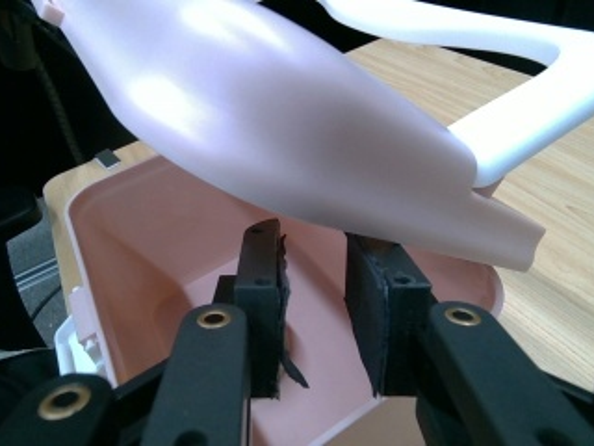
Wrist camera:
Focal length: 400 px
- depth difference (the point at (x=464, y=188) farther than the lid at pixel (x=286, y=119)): 2.2 cm
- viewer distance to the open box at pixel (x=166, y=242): 31.2 cm
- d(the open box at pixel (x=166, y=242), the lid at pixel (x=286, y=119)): 26.7 cm
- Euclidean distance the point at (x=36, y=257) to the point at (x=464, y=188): 155.4 cm
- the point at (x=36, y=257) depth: 132.8 cm
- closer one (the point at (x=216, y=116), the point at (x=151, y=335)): the point at (x=216, y=116)
